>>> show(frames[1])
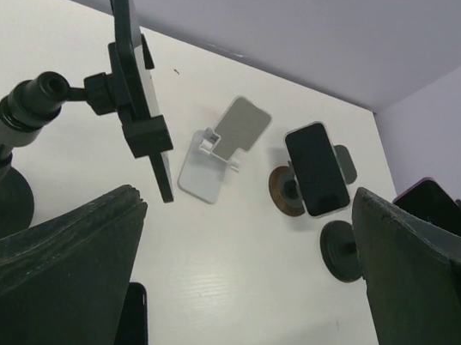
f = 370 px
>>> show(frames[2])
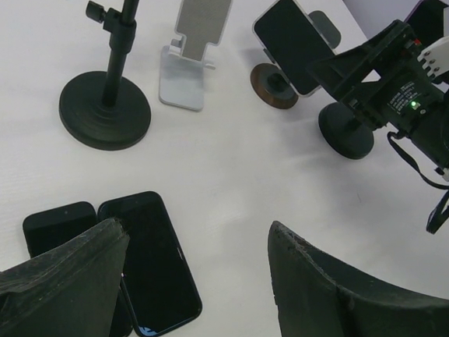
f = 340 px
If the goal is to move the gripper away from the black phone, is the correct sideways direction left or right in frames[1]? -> left
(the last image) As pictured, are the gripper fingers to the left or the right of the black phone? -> right
